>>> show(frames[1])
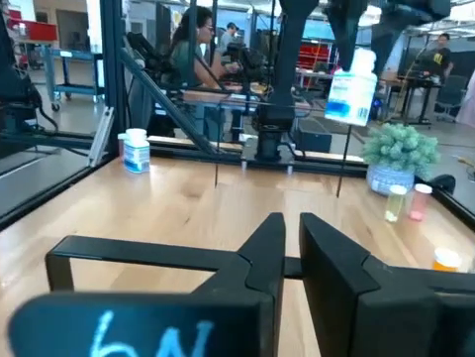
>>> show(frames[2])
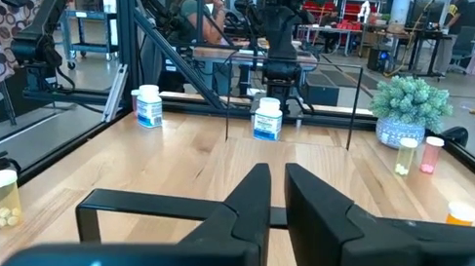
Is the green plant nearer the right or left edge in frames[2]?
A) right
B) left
A
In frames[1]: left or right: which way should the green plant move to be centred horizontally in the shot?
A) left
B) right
A
